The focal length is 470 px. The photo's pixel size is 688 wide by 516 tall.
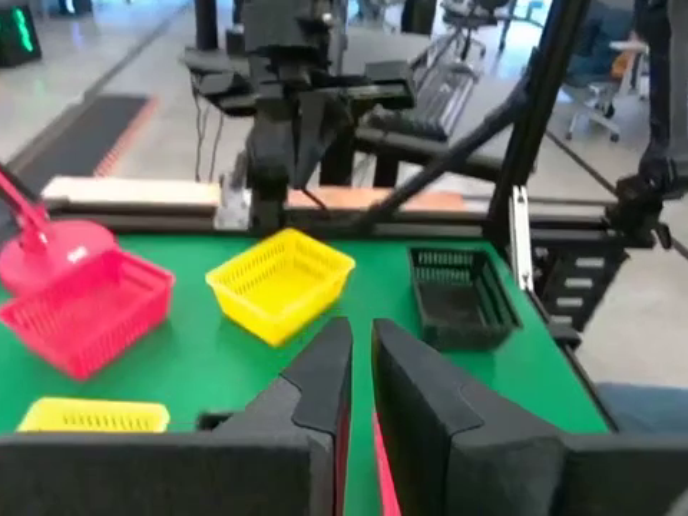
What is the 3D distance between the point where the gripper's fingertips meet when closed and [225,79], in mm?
352

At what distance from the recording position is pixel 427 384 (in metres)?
0.072

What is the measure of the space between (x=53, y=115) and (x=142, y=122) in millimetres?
585

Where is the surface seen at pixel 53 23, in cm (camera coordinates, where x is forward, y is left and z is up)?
(479.1, 311.7, 251.9)

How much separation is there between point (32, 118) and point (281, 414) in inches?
140.49

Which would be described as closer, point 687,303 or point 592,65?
point 687,303

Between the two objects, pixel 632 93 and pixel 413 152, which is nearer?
pixel 413 152

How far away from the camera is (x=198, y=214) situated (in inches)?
27.87

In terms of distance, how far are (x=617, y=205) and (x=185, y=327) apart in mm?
698

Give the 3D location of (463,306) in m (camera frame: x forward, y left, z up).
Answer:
(0.605, -0.153, -0.062)

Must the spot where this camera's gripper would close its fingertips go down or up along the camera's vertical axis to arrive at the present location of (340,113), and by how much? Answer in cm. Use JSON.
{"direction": "up", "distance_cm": 13.9}

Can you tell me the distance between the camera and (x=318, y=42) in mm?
350

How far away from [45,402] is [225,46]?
2.807ft

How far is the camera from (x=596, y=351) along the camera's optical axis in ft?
5.783

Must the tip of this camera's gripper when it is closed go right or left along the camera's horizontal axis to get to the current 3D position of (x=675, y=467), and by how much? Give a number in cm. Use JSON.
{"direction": "right", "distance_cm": 2.1}

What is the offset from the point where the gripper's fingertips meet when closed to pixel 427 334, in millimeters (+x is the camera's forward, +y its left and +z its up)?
(413, -89, -65)

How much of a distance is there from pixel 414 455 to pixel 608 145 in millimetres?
3893

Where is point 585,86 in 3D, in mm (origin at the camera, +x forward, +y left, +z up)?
(3419, -1728, 1229)

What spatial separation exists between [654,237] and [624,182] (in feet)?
0.351

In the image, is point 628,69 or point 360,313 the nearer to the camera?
point 360,313

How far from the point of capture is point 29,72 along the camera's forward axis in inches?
139.82

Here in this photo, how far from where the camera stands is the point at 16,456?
3.4cm

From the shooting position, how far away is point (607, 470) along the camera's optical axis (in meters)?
0.036

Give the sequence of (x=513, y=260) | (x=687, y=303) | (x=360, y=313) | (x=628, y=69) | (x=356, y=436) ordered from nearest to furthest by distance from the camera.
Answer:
(x=356, y=436), (x=360, y=313), (x=513, y=260), (x=687, y=303), (x=628, y=69)

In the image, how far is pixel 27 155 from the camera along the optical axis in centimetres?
245.9

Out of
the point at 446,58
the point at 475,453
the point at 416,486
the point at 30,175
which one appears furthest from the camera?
the point at 30,175

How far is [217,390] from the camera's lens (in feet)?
1.527
